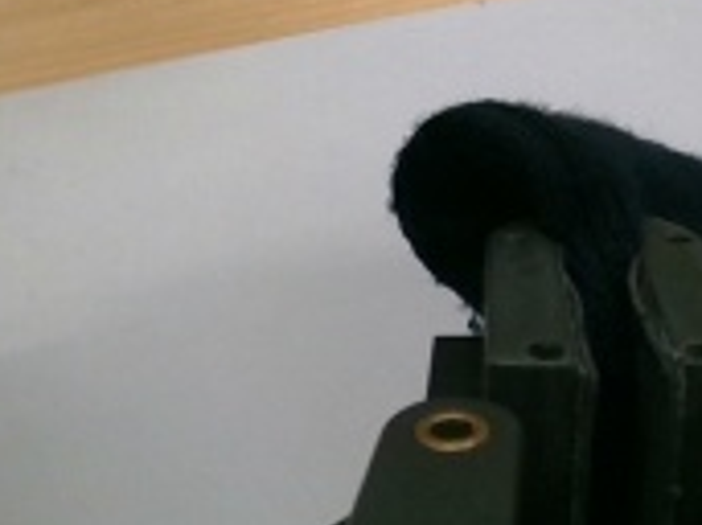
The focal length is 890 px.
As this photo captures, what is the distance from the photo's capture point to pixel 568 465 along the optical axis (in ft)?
0.258

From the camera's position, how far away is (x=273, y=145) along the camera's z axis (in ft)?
0.892

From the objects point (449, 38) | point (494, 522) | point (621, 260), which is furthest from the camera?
point (449, 38)

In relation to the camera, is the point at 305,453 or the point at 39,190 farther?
the point at 39,190

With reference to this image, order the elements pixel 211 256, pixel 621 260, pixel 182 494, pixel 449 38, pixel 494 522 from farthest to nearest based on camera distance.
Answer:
pixel 449 38 > pixel 211 256 > pixel 182 494 > pixel 621 260 > pixel 494 522

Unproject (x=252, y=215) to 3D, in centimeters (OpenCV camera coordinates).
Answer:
(-2.6, -1.3, 25.4)

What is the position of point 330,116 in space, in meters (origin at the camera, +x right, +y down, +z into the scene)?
(-0.005, -0.045, 0.280)

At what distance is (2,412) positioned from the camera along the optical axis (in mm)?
216

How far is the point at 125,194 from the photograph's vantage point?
25.9 centimetres

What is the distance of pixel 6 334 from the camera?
0.753 feet

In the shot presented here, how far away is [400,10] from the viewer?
1.157 feet

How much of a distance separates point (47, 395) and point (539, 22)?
0.204 metres

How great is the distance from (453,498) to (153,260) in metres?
0.190

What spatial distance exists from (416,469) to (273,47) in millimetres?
253

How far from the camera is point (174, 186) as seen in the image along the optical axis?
0.857 feet

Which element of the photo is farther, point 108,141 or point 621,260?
point 108,141

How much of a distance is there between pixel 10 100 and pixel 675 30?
224 mm

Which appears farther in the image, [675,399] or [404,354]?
[404,354]

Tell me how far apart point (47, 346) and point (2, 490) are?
0.121ft

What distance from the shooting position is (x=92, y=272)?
0.792 ft

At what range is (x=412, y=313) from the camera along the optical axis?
23.0 cm

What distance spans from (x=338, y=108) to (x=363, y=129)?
0.012m

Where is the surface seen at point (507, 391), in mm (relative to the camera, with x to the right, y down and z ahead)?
(14, 11, 77)
